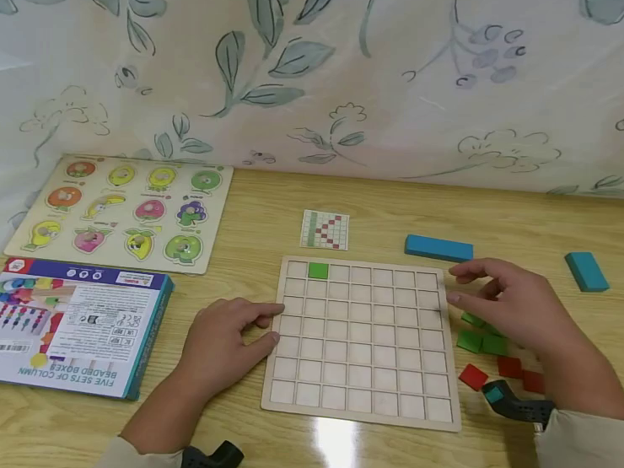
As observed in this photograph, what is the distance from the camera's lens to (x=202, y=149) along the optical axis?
0.604m

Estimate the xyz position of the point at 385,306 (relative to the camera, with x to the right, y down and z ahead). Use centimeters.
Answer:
(9.5, 10.6, 52.8)

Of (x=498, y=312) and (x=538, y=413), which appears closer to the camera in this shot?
(x=538, y=413)

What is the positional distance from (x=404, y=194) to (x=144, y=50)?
0.428 metres

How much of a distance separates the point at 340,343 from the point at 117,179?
454mm

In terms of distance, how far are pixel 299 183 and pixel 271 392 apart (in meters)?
0.350

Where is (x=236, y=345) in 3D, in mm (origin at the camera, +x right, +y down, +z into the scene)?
(-83, 136, 428)

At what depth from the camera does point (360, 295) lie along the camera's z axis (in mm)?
535

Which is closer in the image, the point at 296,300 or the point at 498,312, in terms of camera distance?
the point at 498,312

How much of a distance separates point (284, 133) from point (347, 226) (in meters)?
0.178

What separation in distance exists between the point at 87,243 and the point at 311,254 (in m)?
0.328

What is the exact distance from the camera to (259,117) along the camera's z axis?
529mm

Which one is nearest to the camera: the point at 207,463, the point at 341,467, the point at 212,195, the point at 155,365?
the point at 207,463

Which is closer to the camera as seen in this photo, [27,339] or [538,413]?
[538,413]

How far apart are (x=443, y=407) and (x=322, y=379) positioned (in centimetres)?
13.9

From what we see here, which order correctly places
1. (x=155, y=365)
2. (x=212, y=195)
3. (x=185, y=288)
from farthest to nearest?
(x=212, y=195) → (x=185, y=288) → (x=155, y=365)

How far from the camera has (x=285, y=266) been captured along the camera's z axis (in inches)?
21.71

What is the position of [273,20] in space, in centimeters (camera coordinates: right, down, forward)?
(-4.2, -25.3, 42.2)

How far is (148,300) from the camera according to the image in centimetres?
48.0

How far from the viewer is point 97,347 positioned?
1.449 feet

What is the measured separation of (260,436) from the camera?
43.3 centimetres

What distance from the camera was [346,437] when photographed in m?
0.436

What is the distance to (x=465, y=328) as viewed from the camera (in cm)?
52.1
